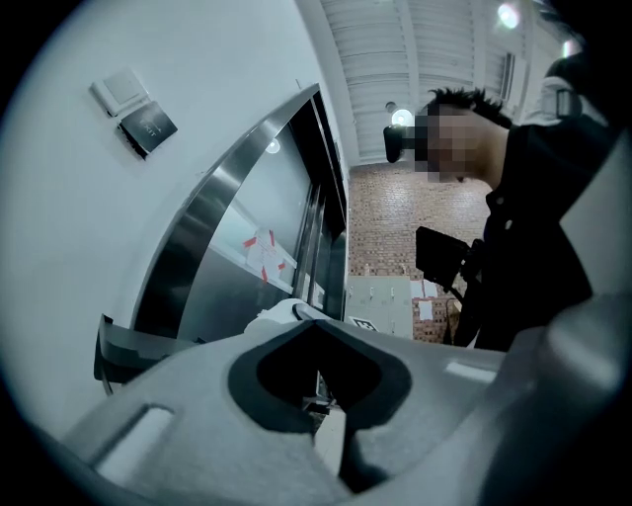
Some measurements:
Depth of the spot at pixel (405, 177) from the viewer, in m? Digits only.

3.68

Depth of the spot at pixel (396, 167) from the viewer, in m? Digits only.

4.05

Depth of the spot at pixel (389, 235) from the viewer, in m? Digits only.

2.79

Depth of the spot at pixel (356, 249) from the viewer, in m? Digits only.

2.82

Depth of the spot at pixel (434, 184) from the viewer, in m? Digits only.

3.27

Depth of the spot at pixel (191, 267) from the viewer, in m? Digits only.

0.22

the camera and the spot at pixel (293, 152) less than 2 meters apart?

yes

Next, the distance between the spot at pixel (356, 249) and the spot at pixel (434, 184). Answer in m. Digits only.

3.03

